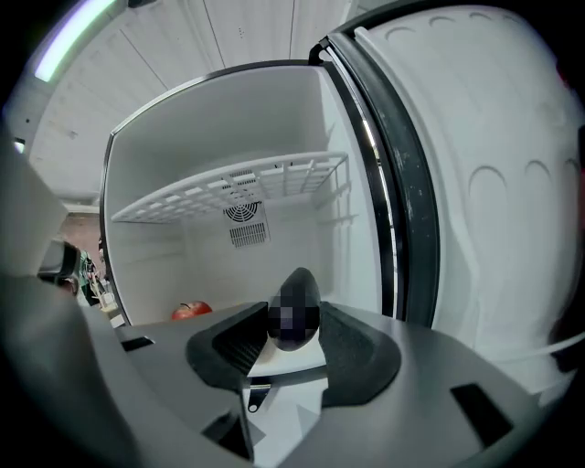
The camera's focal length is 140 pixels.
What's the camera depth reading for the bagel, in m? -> This image doesn't seem to have a bagel in it.
Where in the image do you see the red apple, and how far from the camera (in m)? -> (192,311), 0.187 meters
Along the viewing direction, how far away is the surface at (400,237), in m? -> 0.104 meters
